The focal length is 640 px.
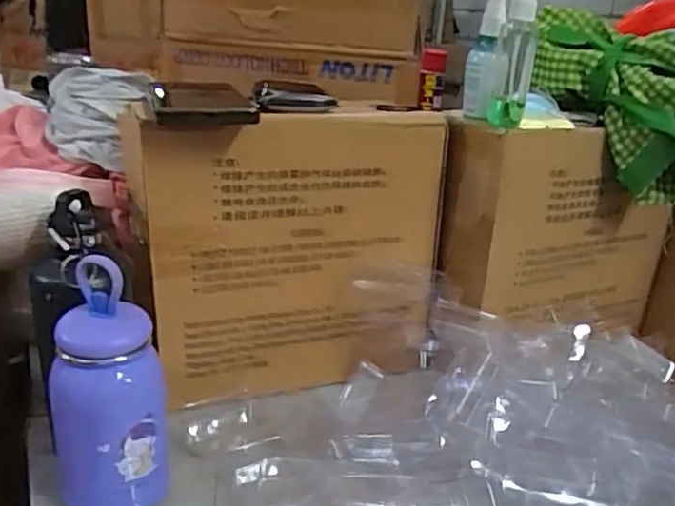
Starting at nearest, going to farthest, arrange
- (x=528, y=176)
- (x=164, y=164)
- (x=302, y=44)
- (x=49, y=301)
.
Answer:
1. (x=49, y=301)
2. (x=164, y=164)
3. (x=528, y=176)
4. (x=302, y=44)

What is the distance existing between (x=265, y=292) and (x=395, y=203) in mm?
153

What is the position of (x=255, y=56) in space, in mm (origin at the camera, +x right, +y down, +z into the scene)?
(-97, -241, 818)

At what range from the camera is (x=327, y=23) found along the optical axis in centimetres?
80.0

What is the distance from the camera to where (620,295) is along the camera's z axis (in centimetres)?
73.0

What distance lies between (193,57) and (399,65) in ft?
0.847

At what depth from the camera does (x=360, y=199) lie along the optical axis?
2.019 ft

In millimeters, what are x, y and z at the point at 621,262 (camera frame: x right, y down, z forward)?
(329, 12, 715)

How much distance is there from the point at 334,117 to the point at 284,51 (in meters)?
0.272

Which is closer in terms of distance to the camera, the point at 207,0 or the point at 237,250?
the point at 237,250

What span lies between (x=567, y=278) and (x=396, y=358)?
21.4 centimetres

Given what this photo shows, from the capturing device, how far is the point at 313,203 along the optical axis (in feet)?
1.970

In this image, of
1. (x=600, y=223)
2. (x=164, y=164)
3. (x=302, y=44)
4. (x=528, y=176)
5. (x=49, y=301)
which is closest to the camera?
(x=49, y=301)

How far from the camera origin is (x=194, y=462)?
54.2cm

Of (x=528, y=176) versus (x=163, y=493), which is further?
(x=528, y=176)

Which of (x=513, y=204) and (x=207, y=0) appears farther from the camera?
(x=207, y=0)

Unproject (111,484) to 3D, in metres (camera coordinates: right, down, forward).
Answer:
(-0.159, 0.166, 0.462)

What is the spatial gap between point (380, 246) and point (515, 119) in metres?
0.177

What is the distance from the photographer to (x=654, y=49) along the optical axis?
62.4 cm

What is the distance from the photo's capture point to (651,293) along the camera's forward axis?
75.6 centimetres

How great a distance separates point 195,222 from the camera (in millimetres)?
566

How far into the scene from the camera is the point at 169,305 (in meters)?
0.584

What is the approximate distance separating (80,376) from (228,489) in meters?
0.156
